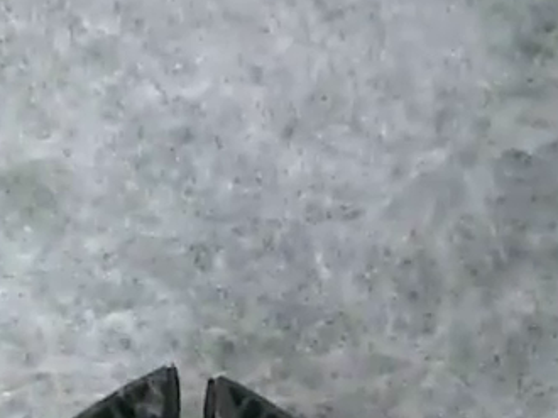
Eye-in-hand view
[request] Along the viewing direction, how far away is the spot at pixel (415,156) (cm)? Use a full sentence.
[reply] The spot at pixel (415,156) appears at a camera distance of 14.6 centimeters.
[request] Based on this photo, what's the distance between the spot at pixel (371,298) and the spot at pixel (340,80) (cm)? Use a full sentence.
[reply] Taking depth into account, the spot at pixel (371,298) and the spot at pixel (340,80) are 4.2 centimeters apart.
[request] How much distance separates the camera from the spot at pixel (371,298) (cm)? Use a full sentence.
[reply] In camera coordinates, the spot at pixel (371,298) has a depth of 14.0 centimeters.
[request] does the spot at pixel (264,149) sit further than 11 centimeters away from the lens
[reply] yep
[request] What depth does the camera see the spot at pixel (442,383) at (cm)? Use a full sentence.
[reply] The scene depth at the spot at pixel (442,383) is 13.8 centimeters.
[request] The spot at pixel (222,178): less than 20 centimeters from camera?
[reply] yep
[request] What distance is the spot at pixel (340,80) from the camera at (cm)? Use a full sentence.
[reply] Along the camera's viewing axis, the spot at pixel (340,80) is 14.8 centimeters out.
[request] Say how far the spot at pixel (264,149) is from the spot at pixel (479,38). Use cm. Reply in plain English.
[reply] Straight-line distance, the spot at pixel (264,149) to the spot at pixel (479,38): 4.7 centimeters.
